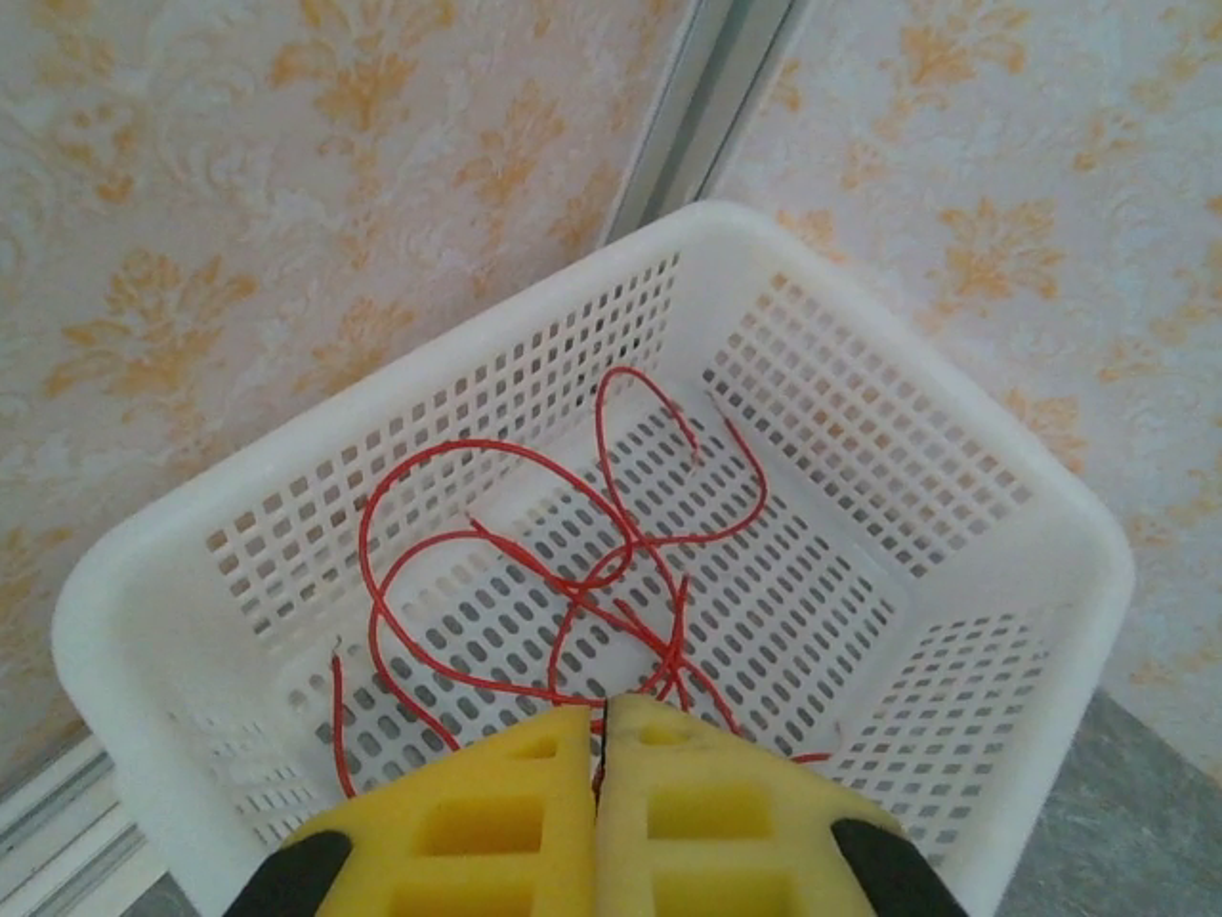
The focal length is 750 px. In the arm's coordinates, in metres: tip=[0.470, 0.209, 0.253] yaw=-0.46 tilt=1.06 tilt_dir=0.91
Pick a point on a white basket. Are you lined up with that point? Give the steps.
White basket: pixel (913, 616)
Going straight down, the gripper lands at: (413, 876)
Error right in the picture: about 0.242 m
Error up in the picture: about 0.124 m
Picture right, in the arm's axes = (cos(yaw), sin(yaw)) = (cos(-0.46), sin(-0.46)) = (0.896, -0.444)
Picture up, in the arm's axes = (-sin(yaw), cos(yaw)) = (0.444, 0.896)
Move = error right * picture right + error up * picture up = 0.242 * (0.896, -0.444) + 0.124 * (0.444, 0.896) = (0.272, 0.004) m
Target = tip + move = (0.470, 0.209) + (0.272, 0.004) = (0.742, 0.213) m
Distance to move = sqrt(0.272^2 + 0.004^2) = 0.272 m
Lined up (within 0.02 m)? 0.272 >= 0.02, so no
